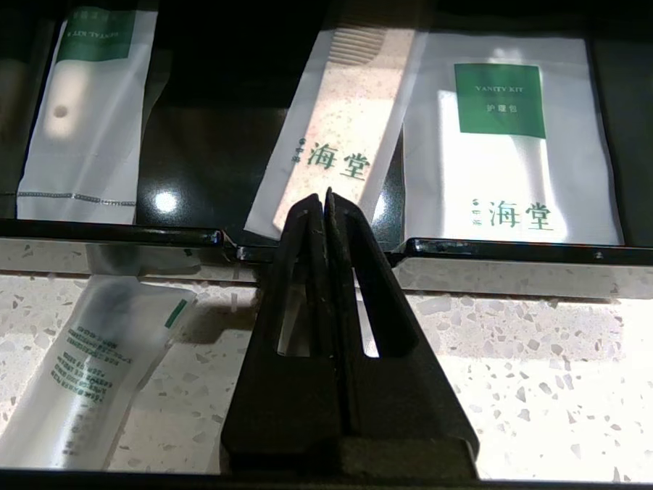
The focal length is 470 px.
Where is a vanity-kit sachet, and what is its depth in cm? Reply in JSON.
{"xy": [501, 148], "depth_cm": 17.5}
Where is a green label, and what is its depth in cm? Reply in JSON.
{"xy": [98, 36], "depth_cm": 19.3}
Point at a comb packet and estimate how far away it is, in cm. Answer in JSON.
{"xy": [328, 135], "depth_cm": 18.0}
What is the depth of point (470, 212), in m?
0.16
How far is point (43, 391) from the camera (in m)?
0.14
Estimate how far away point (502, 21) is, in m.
0.20
